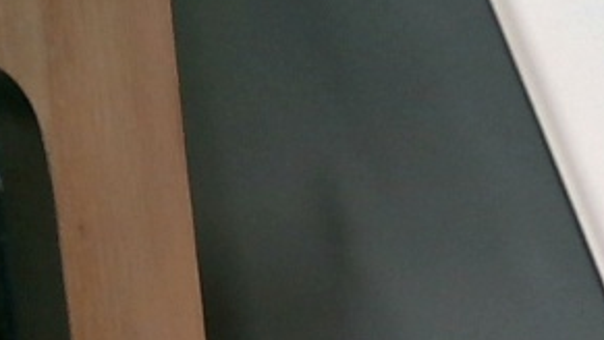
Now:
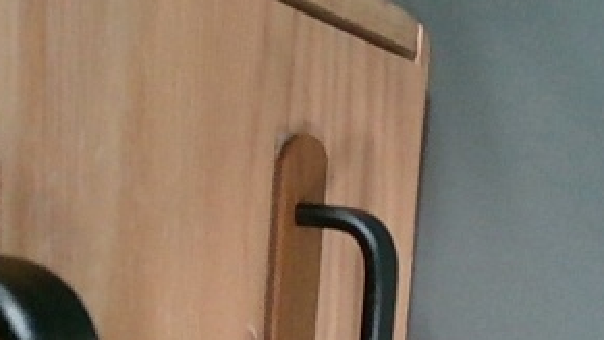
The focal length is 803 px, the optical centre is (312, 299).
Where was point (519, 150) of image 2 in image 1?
hidden
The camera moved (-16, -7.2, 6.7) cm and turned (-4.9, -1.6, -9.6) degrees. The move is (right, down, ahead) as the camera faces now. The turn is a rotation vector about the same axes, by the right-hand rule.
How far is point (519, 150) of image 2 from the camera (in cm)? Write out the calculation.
Match in image 1: hidden, so can't triangulate
Estimated depth ≈ 35.2 cm
